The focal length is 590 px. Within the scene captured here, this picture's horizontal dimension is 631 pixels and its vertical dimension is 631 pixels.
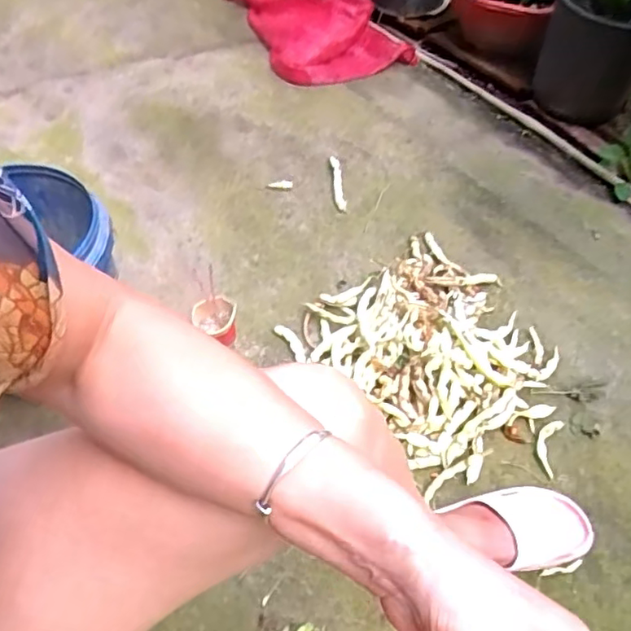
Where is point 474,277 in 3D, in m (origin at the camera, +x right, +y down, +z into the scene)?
(0.281, -0.068, 1.025)

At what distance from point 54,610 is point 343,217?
3.037ft

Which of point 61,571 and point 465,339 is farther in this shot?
point 465,339

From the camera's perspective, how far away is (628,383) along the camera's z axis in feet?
2.985

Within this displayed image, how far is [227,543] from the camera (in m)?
0.359

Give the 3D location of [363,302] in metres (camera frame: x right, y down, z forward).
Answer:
(0.082, -0.022, 0.999)

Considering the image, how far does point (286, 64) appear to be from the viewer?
1.464 meters

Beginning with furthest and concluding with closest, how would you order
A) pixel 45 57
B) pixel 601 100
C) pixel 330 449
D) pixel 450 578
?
pixel 45 57 → pixel 601 100 → pixel 330 449 → pixel 450 578

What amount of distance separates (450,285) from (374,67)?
0.792 metres

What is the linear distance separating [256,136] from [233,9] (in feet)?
1.743

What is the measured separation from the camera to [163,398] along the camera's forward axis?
307 millimetres

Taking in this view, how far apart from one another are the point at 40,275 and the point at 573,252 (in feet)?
3.351

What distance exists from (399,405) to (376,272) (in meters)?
0.273

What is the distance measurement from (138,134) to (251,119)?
0.255m

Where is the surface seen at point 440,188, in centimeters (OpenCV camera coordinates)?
(26.4, -26.7, 122.8)

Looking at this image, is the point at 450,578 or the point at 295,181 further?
the point at 295,181

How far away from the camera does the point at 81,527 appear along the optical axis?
35.6 cm

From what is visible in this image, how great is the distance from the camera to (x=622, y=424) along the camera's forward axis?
0.861 metres

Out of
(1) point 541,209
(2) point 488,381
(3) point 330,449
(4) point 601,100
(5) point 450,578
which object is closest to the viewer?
(5) point 450,578

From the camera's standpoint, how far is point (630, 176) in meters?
1.225

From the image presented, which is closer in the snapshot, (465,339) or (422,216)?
(465,339)

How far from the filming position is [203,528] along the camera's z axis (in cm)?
34.8

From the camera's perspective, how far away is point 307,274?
3.532ft
